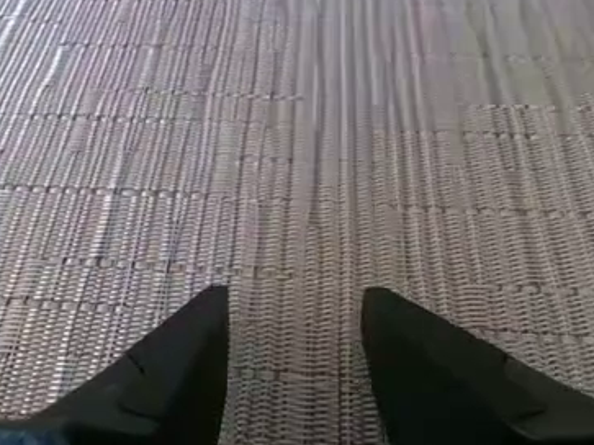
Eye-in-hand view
If you measured straight from the point at (557, 51) to the point at (125, 326) with a ruler, what would you get, in inches? Round it. Answer in JSON. Answer: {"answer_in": 7}
For the point at (76, 396) and the point at (369, 188), which is farther from the camera? Answer in JSON. Answer: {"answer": "point at (369, 188)"}
So how far away from us is the point at (89, 95) in this picture, in inches? Round it. Answer in JSON. Answer: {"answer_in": 6}
Along the viewing direction, how far away is the point at (557, 51), in inches? Round it. Answer in JSON. Answer: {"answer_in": 7}
How far does the point at (339, 310) lie from the point of view of this shot, in inches? Round it. Answer in JSON. Answer: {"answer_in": 5}
From where this photo was taken, how far away is the point at (283, 386), in inches? Round it. Answer in JSON. Answer: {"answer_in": 5}
Estimate the distance between the camera and the point at (125, 326). Answer in inches. Round it. Answer in JSON. Answer: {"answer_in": 5}
